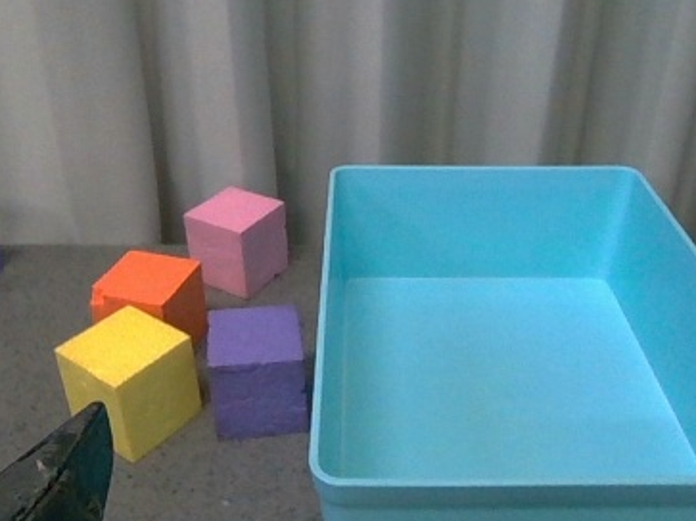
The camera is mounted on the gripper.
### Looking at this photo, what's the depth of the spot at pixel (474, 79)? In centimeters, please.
Around 68 centimeters

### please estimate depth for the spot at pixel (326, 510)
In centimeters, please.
Around 34 centimeters

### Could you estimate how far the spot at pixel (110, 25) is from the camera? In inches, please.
Around 25 inches

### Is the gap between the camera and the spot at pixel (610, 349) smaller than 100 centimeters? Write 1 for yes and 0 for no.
1

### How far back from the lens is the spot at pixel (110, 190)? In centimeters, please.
Around 69 centimeters

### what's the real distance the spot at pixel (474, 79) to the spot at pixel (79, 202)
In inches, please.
Around 15 inches

